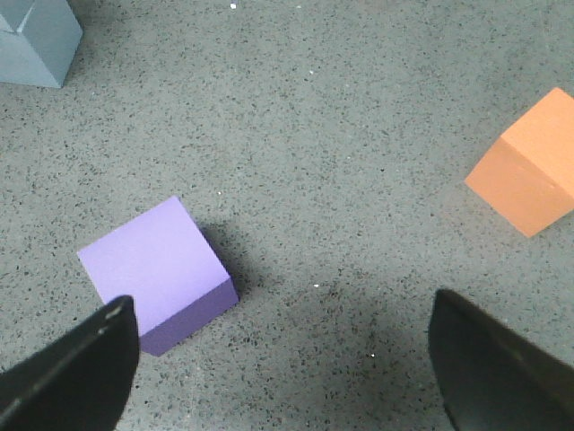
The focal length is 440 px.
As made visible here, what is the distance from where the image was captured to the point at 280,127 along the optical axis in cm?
34.5

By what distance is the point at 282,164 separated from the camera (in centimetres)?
33.1

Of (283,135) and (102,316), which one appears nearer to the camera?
(102,316)

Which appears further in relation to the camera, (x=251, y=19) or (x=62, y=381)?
(x=251, y=19)

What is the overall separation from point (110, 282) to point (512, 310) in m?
0.248

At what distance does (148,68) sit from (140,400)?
0.250m

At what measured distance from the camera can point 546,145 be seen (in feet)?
0.892

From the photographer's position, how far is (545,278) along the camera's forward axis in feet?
0.982

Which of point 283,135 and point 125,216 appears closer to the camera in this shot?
point 125,216

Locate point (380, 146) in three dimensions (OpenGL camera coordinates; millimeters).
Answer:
(74, 45, -339)

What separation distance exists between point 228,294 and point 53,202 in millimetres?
152

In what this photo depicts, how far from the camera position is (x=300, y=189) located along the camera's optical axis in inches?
12.71

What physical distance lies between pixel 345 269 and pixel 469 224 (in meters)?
0.096

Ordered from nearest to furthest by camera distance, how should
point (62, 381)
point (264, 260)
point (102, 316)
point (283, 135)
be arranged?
1. point (62, 381)
2. point (102, 316)
3. point (264, 260)
4. point (283, 135)

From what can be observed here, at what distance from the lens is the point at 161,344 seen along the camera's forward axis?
257mm

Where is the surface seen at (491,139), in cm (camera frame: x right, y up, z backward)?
(16.0, 5.0, -34.4)

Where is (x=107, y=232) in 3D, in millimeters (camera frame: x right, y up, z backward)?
(-122, -19, -307)

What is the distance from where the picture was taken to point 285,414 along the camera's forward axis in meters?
0.263

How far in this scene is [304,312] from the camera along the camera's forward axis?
0.942ft

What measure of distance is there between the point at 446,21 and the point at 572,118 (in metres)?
0.161

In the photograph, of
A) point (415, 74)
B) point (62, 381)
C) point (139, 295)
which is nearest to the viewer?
point (62, 381)

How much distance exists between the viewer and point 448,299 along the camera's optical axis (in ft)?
0.353

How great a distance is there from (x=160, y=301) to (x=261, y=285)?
8.0 cm
